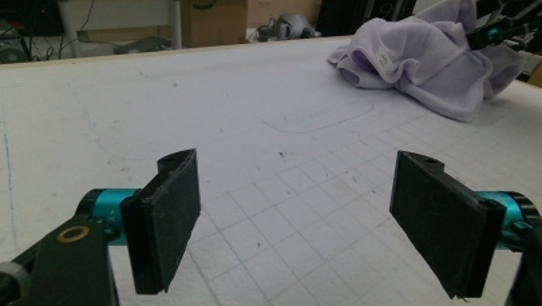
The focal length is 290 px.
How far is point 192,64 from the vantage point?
36.3cm

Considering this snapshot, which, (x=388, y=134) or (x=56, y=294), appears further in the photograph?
(x=388, y=134)

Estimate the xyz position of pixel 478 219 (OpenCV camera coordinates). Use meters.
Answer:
(0.047, 0.015, 0.066)

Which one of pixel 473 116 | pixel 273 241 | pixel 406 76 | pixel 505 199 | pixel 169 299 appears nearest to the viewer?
pixel 505 199

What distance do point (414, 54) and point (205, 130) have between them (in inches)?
10.99

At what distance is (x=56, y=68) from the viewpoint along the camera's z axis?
0.308m

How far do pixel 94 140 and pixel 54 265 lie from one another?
190 mm

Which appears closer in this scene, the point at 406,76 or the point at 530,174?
the point at 530,174

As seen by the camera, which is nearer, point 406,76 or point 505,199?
point 505,199

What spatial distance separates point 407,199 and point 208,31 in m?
2.482

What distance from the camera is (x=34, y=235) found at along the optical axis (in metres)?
0.146

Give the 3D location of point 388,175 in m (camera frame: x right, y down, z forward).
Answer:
(0.092, 0.018, 0.227)

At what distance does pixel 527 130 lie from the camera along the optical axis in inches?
13.13

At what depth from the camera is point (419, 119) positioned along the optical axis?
31.7cm

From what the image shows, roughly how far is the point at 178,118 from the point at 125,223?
0.664 ft

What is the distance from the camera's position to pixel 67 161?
0.195m

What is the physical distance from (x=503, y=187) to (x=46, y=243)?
0.291m

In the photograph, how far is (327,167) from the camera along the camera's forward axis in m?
0.226

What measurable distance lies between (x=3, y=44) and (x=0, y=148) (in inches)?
55.39

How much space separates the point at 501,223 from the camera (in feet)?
0.212

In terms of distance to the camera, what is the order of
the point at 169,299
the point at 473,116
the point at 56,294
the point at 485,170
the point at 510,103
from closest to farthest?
the point at 56,294, the point at 169,299, the point at 485,170, the point at 473,116, the point at 510,103

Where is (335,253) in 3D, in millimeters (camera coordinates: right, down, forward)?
(36, 56, 163)

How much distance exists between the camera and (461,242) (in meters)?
0.071
